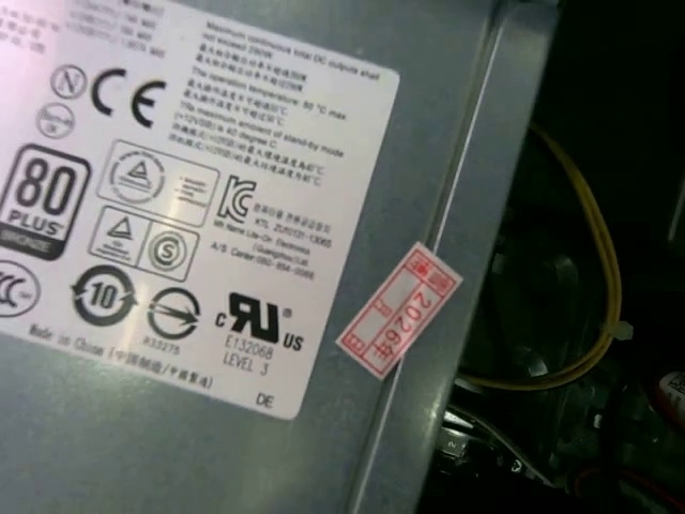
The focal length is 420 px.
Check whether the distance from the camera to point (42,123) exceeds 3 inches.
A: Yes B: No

B: No

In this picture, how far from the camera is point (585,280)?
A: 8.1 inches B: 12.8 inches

A: 8.1 inches

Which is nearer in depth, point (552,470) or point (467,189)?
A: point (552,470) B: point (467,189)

B: point (467,189)

